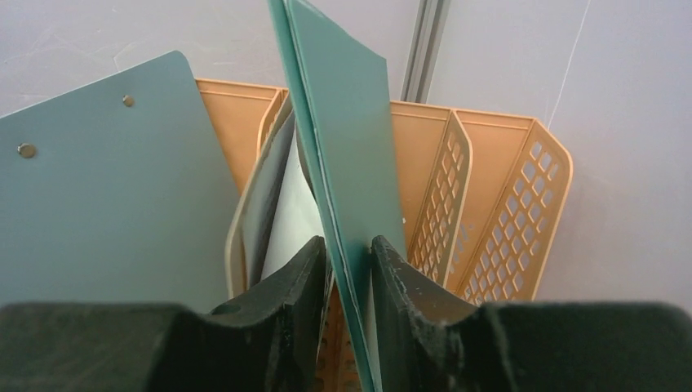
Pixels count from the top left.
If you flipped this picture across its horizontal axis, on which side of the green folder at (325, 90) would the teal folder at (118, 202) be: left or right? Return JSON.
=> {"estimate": "left"}
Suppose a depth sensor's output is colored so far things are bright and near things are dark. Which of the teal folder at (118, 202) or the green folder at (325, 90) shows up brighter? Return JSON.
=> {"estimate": "the teal folder"}
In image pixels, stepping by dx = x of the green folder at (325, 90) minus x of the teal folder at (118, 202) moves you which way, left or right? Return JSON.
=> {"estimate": "right"}
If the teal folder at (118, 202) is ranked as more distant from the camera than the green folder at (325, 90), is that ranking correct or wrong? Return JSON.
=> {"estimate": "correct"}
